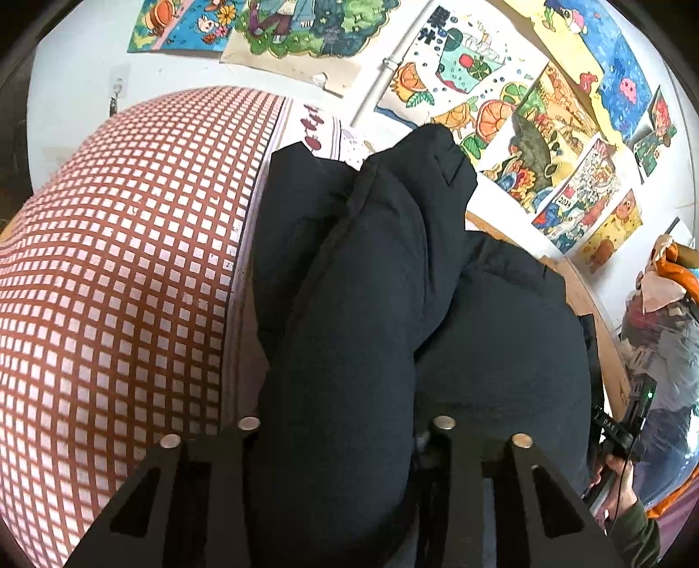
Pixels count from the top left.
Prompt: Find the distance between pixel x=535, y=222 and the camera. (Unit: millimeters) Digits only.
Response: 609

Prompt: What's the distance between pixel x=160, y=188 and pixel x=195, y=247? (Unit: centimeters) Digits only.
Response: 4.8

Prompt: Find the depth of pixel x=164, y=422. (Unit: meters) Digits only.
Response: 0.086

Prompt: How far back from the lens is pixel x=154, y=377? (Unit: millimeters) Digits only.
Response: 91

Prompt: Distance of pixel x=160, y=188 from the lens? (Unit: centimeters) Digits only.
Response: 11.7

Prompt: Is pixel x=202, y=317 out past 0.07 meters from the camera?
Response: Yep

